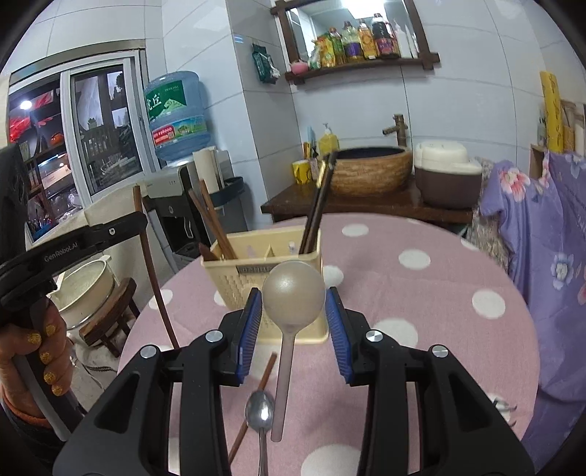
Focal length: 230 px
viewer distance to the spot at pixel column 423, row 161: 55 cm
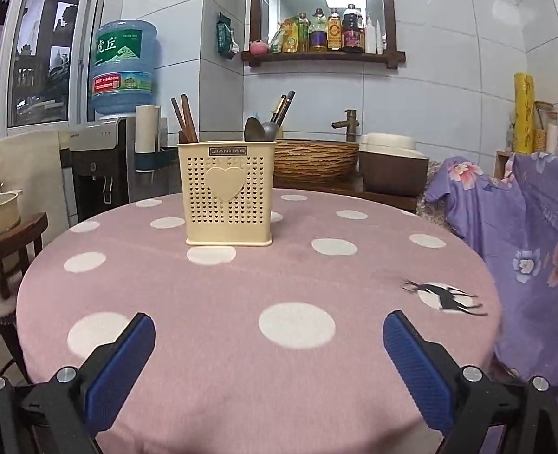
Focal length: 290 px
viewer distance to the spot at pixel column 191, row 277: 33 cm
